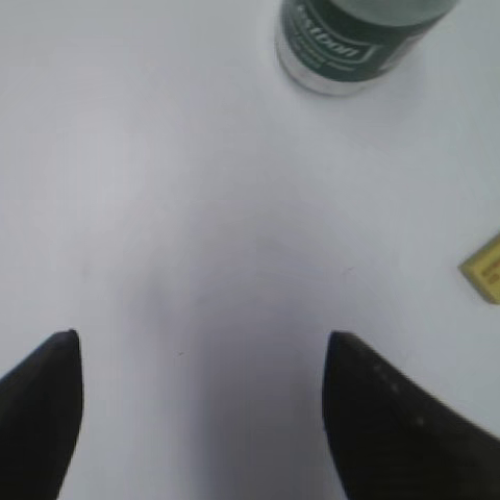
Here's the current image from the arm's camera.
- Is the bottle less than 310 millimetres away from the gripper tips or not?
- Yes
